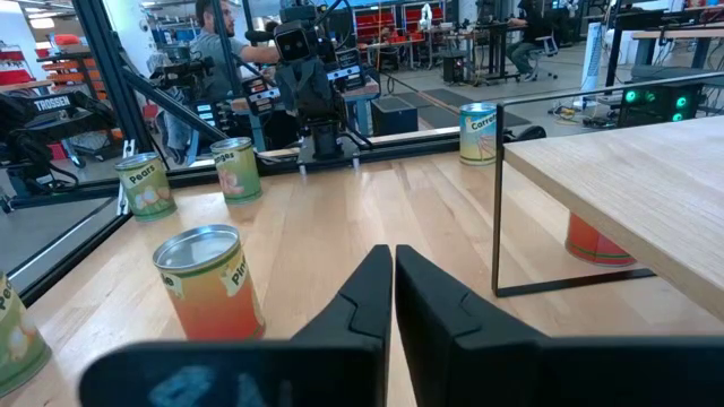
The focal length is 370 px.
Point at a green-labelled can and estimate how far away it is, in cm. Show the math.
Pixel: (232, 150)
Edges: (229, 139), (246, 202)
Size in the image = √((246 − 229)² + (202 − 139)²) = 65 px
True size ≈ 10.9 cm
Distance from the camera = focal length × true size ÷ size in the image = 370 × 10.9 ÷ 65 = 62.0 cm
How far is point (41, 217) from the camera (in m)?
0.713
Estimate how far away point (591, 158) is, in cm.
23.4
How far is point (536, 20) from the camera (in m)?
3.837
